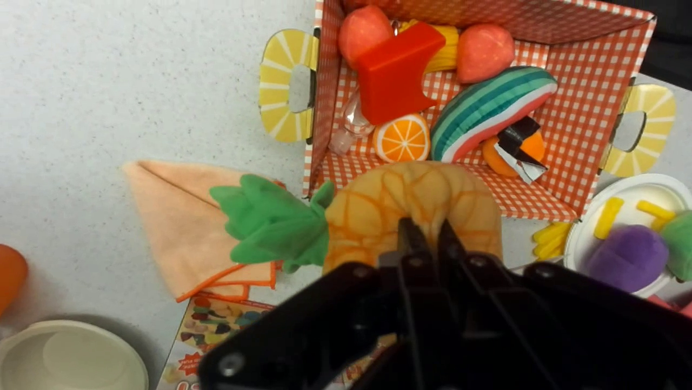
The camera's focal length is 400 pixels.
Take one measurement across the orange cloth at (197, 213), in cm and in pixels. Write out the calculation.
Actual size ~ 15.9 cm
Edges: (181, 163), (225, 299)
Apparent size = sqrt((225 - 181)**2 + (299 - 163)**2) = 143 px
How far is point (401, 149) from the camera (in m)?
0.374
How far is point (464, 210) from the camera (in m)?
0.164
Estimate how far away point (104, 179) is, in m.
0.389
